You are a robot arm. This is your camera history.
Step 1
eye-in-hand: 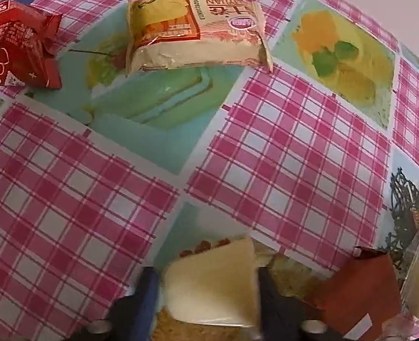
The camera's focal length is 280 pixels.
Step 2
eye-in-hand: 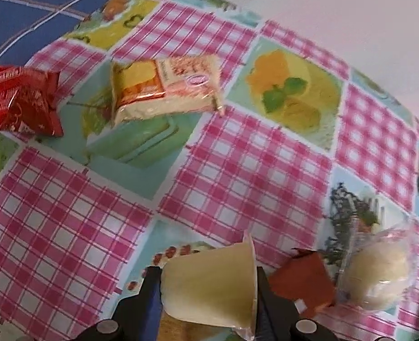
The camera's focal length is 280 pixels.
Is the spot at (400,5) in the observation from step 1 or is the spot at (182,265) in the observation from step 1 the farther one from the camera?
The spot at (400,5) in the observation from step 1.
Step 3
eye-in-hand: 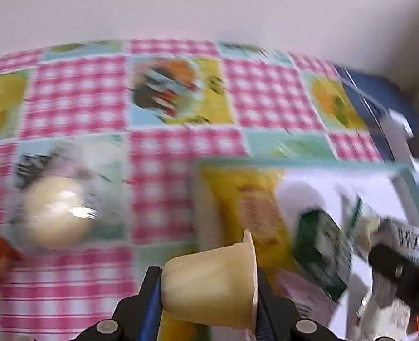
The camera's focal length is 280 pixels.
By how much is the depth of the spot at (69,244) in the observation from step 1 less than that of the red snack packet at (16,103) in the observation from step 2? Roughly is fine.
0.05 m.
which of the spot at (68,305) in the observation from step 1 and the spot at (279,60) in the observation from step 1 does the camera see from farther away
The spot at (279,60) in the observation from step 1.
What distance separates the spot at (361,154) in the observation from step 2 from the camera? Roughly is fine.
0.27 m.
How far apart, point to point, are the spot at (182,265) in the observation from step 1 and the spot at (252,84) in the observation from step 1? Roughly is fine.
0.13 m.
